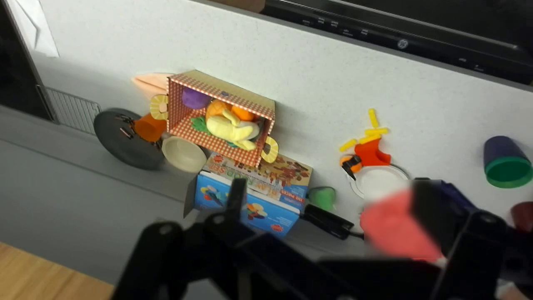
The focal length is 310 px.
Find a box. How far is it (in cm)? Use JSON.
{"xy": [193, 79], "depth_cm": 73.5}
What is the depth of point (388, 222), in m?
0.83
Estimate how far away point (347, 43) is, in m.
0.63
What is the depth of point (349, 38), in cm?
67.6
